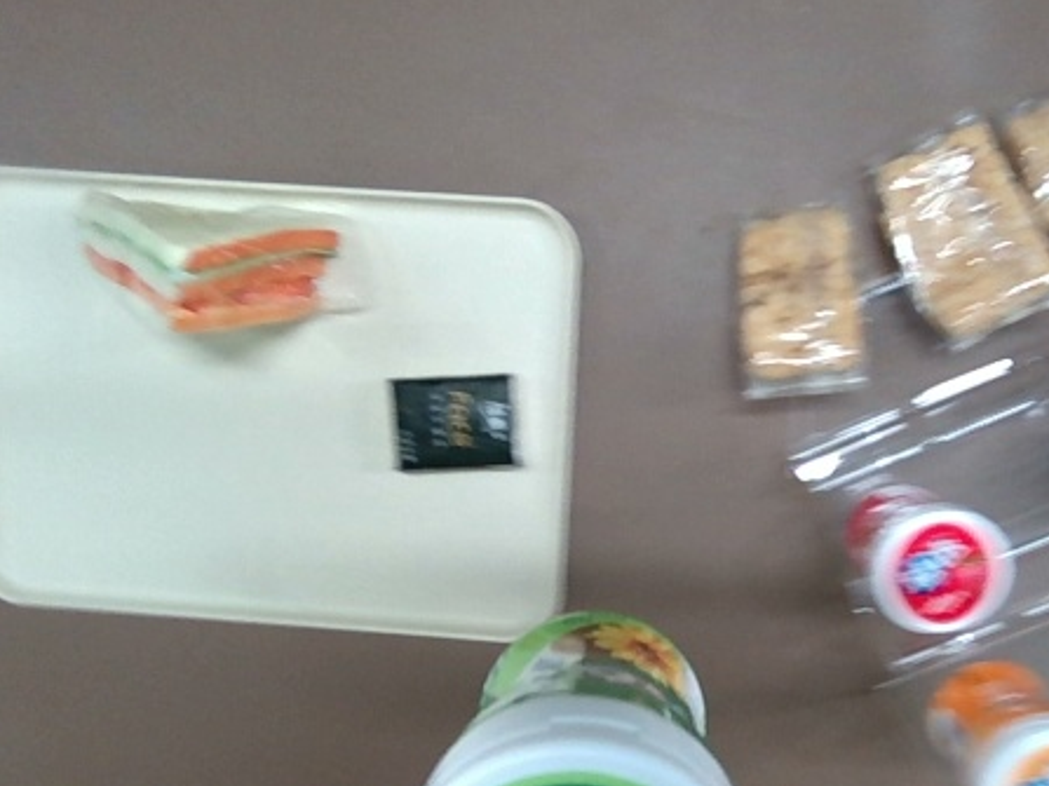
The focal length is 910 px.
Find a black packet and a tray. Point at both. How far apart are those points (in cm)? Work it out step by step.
Black packet: pixel (454, 418), depth: about 52.2 cm
Tray: pixel (26, 428), depth: about 56.1 cm
Gap across the image: about 27.7 cm
Depth gap = 56.1 - 52.2 = 3.9 cm
Straight-line distance = sqrt(gap across the image^2 + depth gap^2) = sqrt(27.7^2 + 3.9^2) = 28.0 cm
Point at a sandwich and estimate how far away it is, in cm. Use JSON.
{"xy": [217, 266], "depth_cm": 45.8}
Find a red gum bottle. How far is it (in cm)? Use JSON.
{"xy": [935, 564], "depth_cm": 38.3}
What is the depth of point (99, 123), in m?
0.527
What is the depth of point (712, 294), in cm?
53.3
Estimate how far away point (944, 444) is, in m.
0.542
